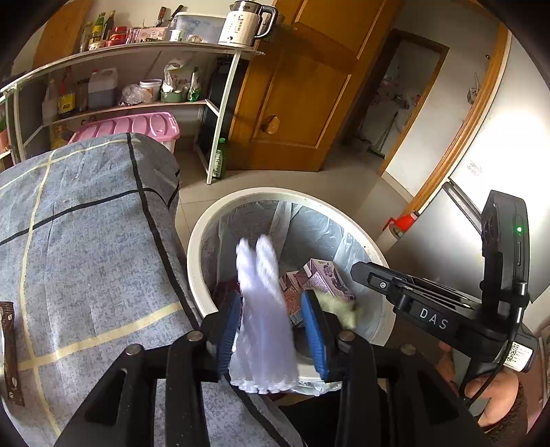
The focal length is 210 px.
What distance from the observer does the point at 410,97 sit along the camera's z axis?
2.29m

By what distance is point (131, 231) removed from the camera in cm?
17.1

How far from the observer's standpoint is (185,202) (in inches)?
37.89

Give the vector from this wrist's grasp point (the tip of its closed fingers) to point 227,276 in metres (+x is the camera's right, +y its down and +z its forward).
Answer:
(-0.065, 0.016, 0.165)

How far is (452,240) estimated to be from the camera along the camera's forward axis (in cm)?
46.1

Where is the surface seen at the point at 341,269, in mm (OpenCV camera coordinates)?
(106, 44, 309)

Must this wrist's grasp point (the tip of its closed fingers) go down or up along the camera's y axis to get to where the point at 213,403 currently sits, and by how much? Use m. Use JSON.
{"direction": "down", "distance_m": 0.074}

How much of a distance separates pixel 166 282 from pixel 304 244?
0.24 metres

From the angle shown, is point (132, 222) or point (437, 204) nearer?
point (132, 222)

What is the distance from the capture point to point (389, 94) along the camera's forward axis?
2248mm

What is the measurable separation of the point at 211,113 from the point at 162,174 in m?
0.86

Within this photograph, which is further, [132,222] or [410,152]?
[410,152]

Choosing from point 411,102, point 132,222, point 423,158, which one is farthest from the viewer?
point 411,102

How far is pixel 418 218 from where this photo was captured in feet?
1.84

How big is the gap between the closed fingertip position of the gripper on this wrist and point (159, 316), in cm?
8.7

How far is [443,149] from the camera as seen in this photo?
1514mm

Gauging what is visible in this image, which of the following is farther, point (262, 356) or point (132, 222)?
point (132, 222)

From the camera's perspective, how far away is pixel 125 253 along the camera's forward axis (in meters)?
0.15

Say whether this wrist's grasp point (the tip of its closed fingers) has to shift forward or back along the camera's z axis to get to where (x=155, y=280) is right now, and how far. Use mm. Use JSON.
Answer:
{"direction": "forward", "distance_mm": 20}

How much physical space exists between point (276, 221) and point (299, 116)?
1.11m

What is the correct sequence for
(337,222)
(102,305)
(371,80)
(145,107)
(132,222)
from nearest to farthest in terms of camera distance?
(102,305)
(132,222)
(337,222)
(145,107)
(371,80)

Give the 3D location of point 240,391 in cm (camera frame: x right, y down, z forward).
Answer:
(-2.2, 10.5, 12.0)

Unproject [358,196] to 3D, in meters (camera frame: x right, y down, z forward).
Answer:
(0.699, -0.358, 1.598)

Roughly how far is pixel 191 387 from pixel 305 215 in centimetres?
29.1

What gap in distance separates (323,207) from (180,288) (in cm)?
22.8

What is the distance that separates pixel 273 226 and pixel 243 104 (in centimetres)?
94.9

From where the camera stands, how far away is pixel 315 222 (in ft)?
1.05
